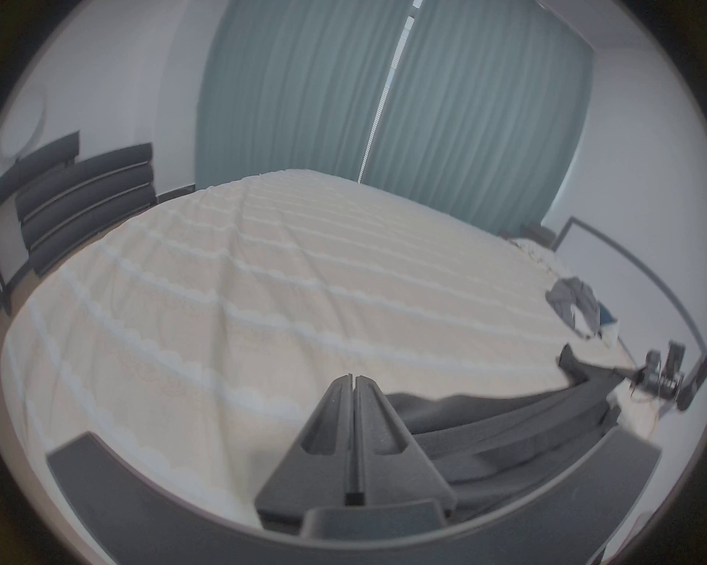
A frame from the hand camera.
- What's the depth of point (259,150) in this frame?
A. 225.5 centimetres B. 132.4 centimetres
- B
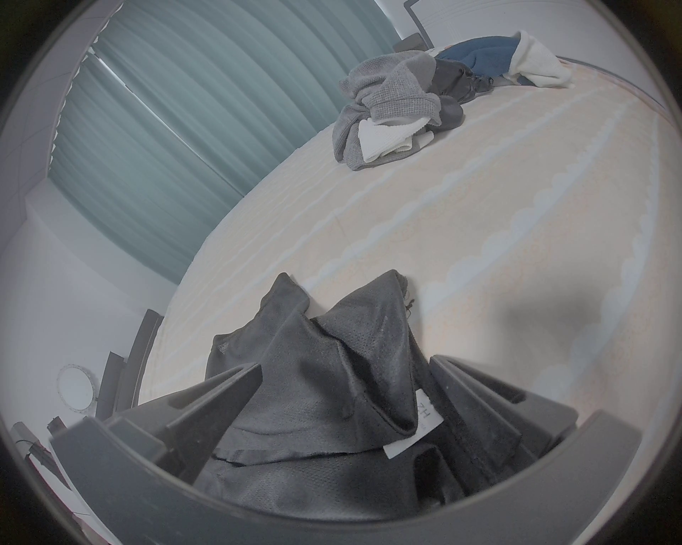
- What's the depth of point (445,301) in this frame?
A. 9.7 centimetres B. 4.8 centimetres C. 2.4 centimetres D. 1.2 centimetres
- A
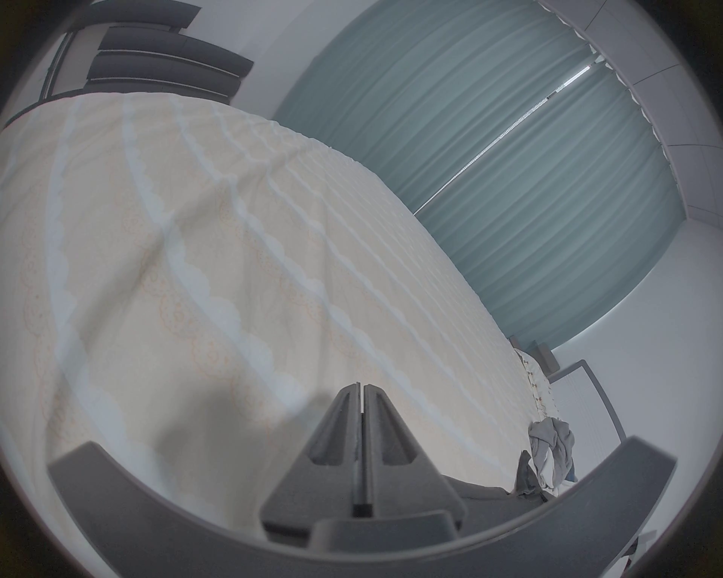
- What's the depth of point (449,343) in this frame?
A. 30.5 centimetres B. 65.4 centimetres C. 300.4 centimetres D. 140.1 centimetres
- A
